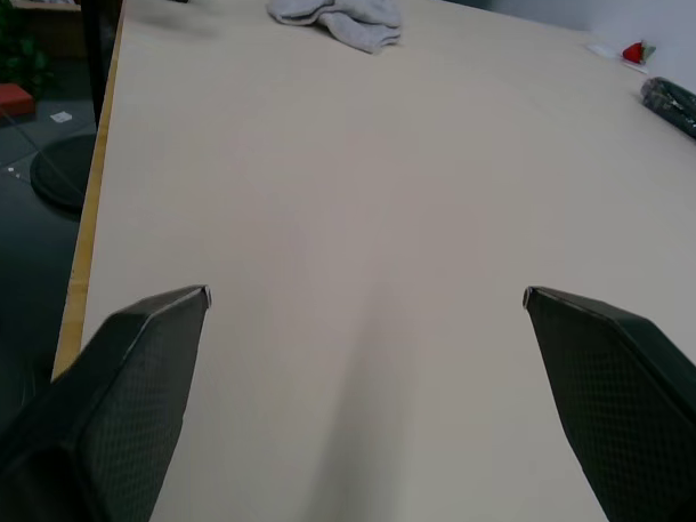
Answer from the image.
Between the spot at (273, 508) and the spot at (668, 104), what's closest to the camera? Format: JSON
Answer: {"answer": "spot at (273, 508)"}
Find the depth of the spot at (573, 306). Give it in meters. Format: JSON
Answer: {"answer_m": 0.083}
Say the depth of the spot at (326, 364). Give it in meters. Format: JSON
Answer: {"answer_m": 0.175}
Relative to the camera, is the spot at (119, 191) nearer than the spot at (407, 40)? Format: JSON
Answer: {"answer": true}
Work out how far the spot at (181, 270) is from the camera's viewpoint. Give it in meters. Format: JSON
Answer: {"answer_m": 0.195}
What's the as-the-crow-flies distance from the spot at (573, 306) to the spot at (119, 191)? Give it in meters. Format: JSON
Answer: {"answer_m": 0.216}
